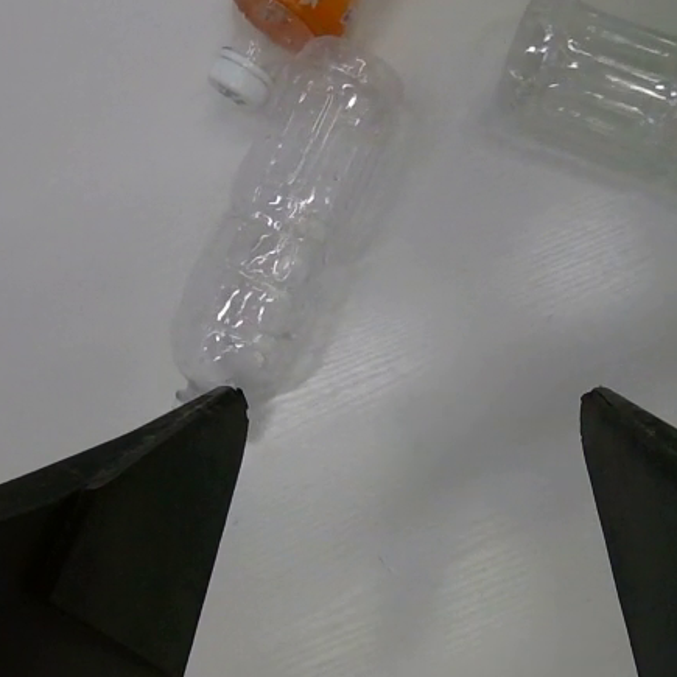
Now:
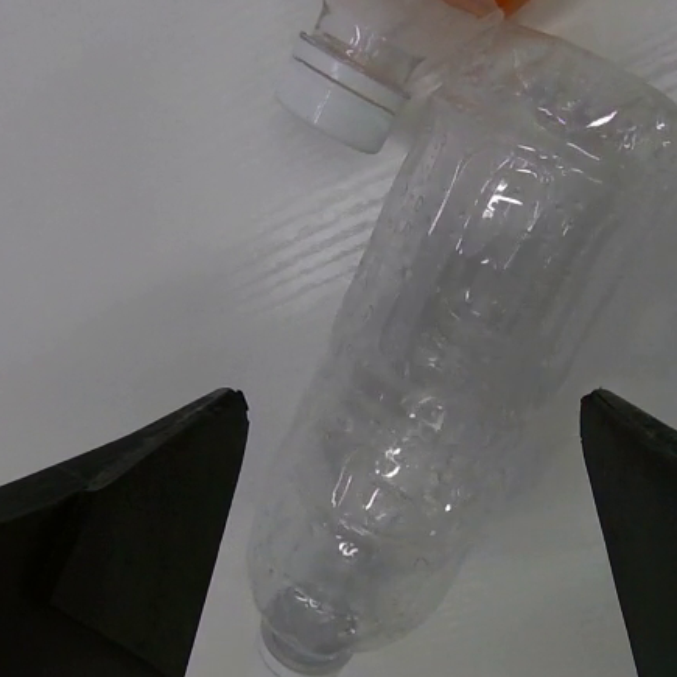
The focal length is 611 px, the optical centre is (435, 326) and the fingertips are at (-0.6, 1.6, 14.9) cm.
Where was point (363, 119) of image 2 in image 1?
[254, 85]
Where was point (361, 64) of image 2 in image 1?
[253, 61]
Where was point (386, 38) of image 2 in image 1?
[265, 52]
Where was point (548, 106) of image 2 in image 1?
[337, 69]
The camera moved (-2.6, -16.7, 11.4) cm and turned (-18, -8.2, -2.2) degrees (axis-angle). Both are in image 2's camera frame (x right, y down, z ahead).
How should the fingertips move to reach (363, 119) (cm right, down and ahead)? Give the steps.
In image 1: (254, 85)
Lens distortion: small
With the camera's turn undone = (254, 85) rotated by (18, 8.2, 2.2) degrees = (335, -171)
Parallax in y = -171 − 119 = -290 px
Pixels from centre = -171 − 326 = -497 px
Depth = (focal length × move down − pixels from centre × move ahead) / parallax = (611 × (-16.7) − (-497) × 11.4) / (-290) = (-10203.7 − (-5665.8)) / (-290) = -4537.9 / (-290) = 15.6 cm
Right of the camera = (x − centre x) × depth / focal length = (363 − 435) × 15.6 / 611 = -1.8 cm
Down from the camera = (y − centre y) × depth / focal length = (119 − 326) × 15.6 / 611 = -5.3 cm
From the fingertips = (right, down, depth) − fingertips = (-1.8, -5.3, 15.6) − (-0.6, 1.6, 14.9) = (-1.2, -6.9, 0.7) cm
Would the fingertips close on that exact spot? no
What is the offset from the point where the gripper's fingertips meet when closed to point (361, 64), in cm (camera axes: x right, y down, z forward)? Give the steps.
In image 1: (253, 61)
Lens distortion: small
With the camera's turn undone = (253, 61) rotated by (18, 8.2, 2.2) degrees = (333, -205)
Parallax in y = -205 − 64 = -269 px
Pixels from centre = -205 − 326 = -531 px
Depth = (focal length × move down − pixels from centre × move ahead) / parallax = (611 × (-16.7) − (-531) × 11.4) / (-269) = (-10203.7 − (-6053.4)) / (-269) = -4150.3 / (-269) = 15.4 cm
Right of the camera = (x − centre x) × depth / focal length = (361 − 435) × 15.4 / 611 = -1.9 cm
Down from the camera = (y − centre y) × depth / focal length = (64 − 326) × 15.4 / 611 = -6.6 cm
From the fingertips = (right, down, depth) − fingertips = (-1.9, -6.6, 15.4) − (-0.6, 1.6, 14.9) = (-1.3, -8.2, 0.5) cm
Would the fingertips close on that exact spot? no
